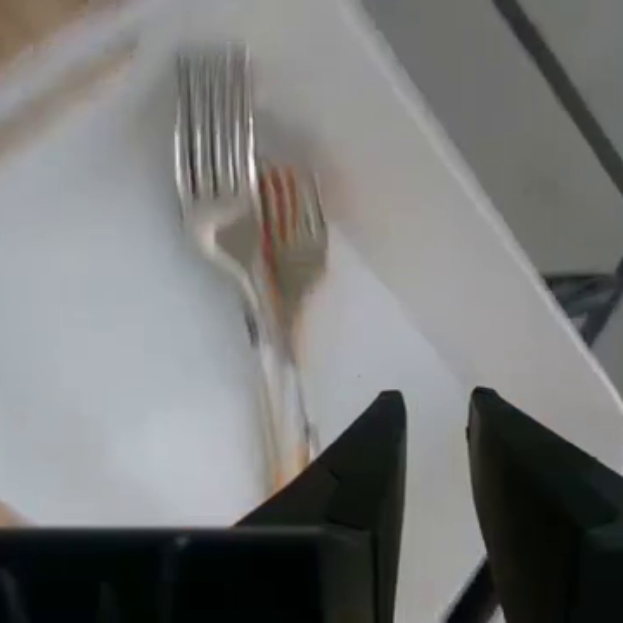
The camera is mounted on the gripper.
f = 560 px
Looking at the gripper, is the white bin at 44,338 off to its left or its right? left
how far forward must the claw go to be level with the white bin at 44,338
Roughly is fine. 0.06 metres
